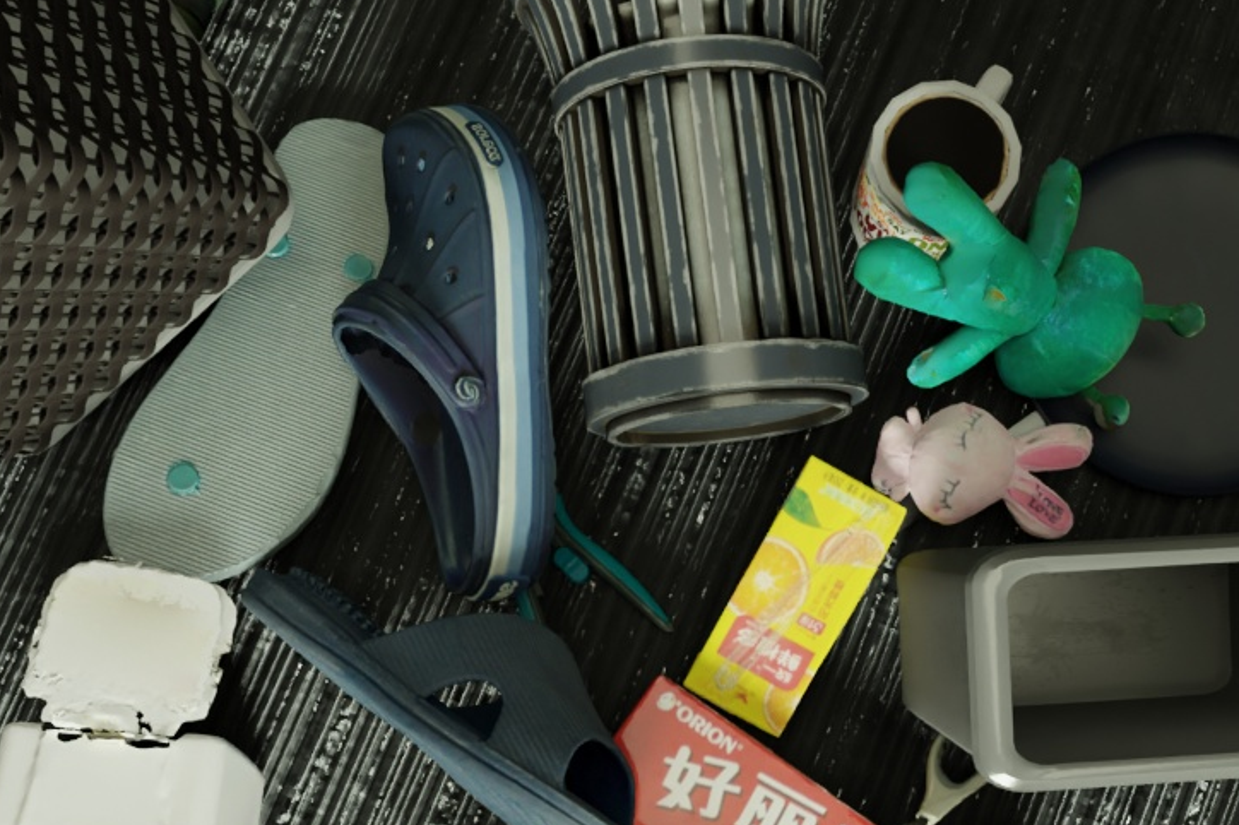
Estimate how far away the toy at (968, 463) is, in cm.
80.7
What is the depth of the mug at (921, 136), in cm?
81.5
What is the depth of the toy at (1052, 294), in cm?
77.4
